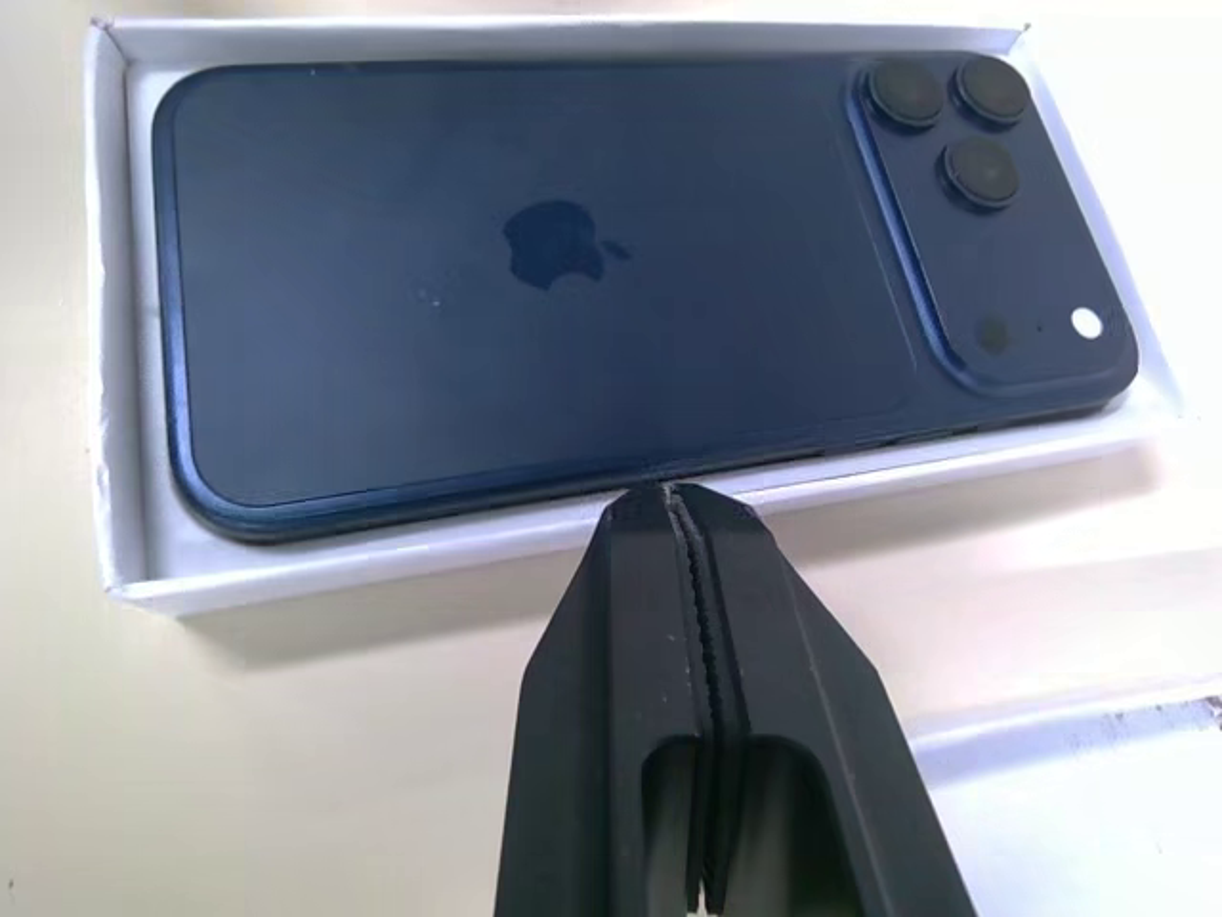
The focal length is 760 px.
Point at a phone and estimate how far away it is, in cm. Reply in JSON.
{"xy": [461, 287], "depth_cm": 11.1}
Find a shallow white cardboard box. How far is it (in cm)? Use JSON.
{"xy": [163, 562], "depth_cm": 9.9}
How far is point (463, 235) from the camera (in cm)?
11.4
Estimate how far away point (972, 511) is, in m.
0.132
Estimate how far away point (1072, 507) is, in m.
0.136
